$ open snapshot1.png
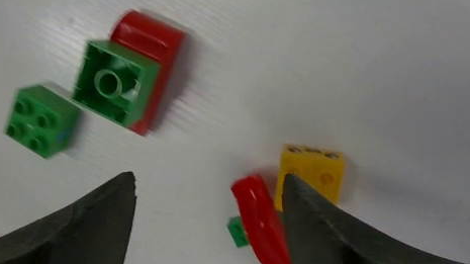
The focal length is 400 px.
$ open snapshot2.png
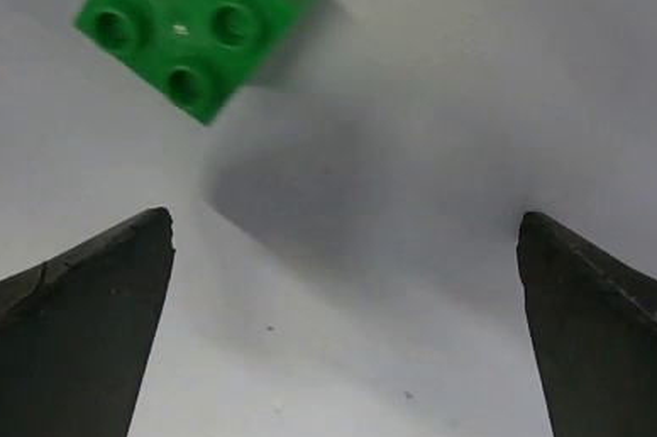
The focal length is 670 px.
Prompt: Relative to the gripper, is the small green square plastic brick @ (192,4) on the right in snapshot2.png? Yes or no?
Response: no

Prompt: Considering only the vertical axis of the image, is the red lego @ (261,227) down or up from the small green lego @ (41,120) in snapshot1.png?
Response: down

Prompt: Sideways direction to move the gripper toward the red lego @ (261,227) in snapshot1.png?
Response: right

